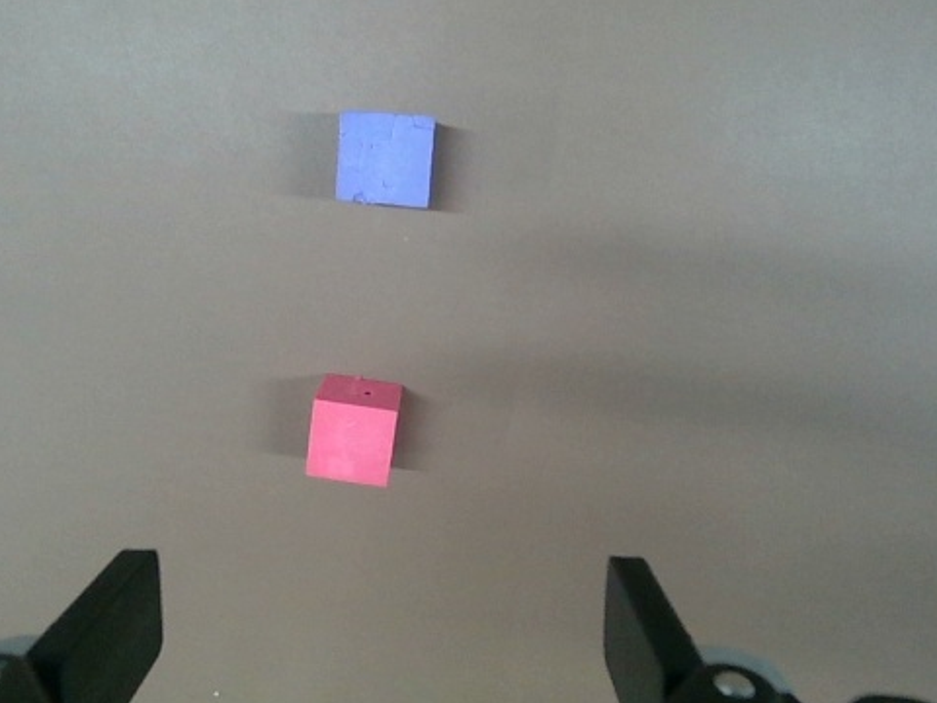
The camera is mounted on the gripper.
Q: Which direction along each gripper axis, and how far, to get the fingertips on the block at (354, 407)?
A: Left by 4.5 cm, down by 3.7 cm and forward by 37.1 cm
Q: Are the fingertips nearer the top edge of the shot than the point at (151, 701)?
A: Yes
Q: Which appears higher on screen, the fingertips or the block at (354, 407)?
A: The block at (354, 407)
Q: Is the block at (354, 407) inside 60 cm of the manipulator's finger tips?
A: Yes
